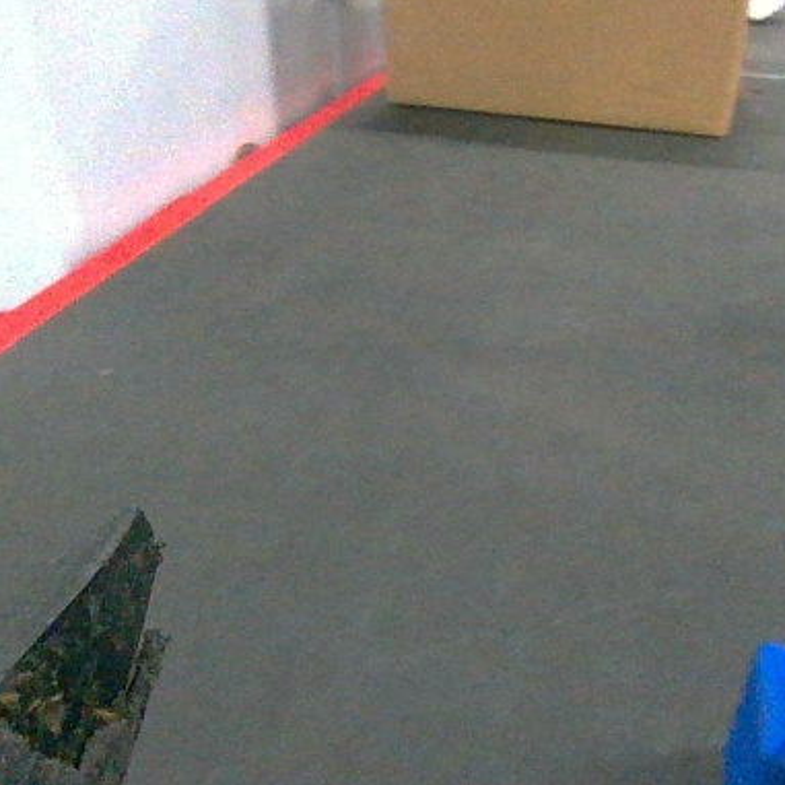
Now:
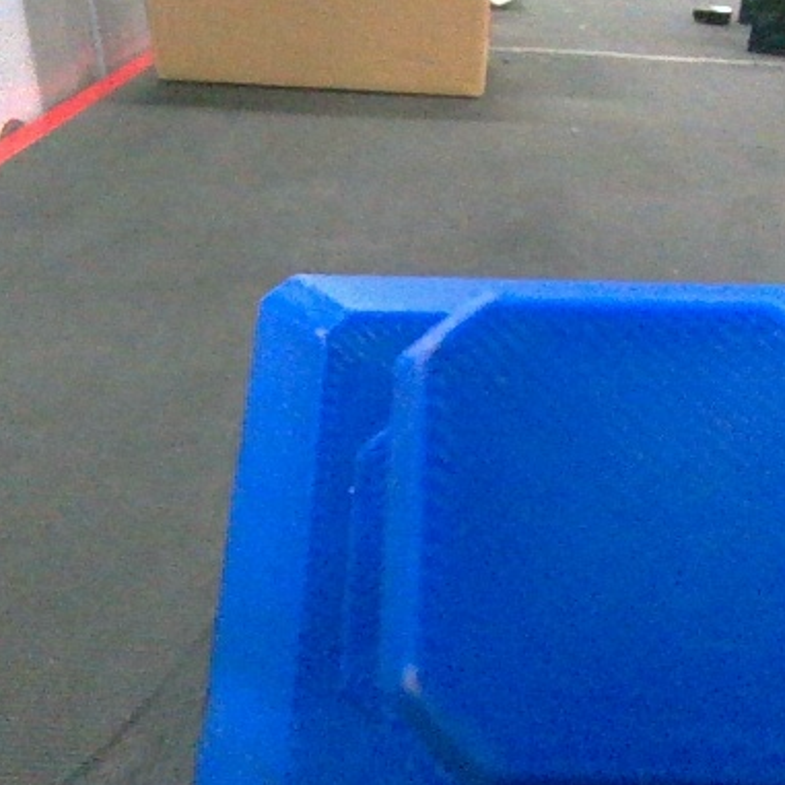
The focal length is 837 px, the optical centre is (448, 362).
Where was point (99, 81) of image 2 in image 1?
[334, 102]
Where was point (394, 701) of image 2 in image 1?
out of view
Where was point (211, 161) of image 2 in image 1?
[426, 201]
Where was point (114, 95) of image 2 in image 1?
[343, 120]
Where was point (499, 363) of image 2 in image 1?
moved
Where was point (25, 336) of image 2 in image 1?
[215, 397]
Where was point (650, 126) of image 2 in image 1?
out of view
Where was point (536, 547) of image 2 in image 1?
out of view
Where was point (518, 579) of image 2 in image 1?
out of view
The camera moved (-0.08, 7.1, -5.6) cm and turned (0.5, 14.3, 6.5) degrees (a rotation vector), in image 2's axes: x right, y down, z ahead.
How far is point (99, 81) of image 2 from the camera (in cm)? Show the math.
In image 1: (334, 102)
Lens distortion: small
Corrected for the turn = (334, 102) rotated by (-0.5, -14.3, -6.5) degrees = (78, 119)
Disparity in y = 119 - 81 = 38 px
Pixels from centre = 119 - 362 = -243 px
Depth = (focal length × move down - pixels from centre × move ahead) / disparity = (837 × 7.1 - (-243) × (-5.6)) / 38 = (5942.7 - 1360.8) / 38 = 4581.9 / 38 = 120.6 cm
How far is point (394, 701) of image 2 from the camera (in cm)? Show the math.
In image 1: out of view, so can't triangulate
Depth by eye ≈ 6.1 cm
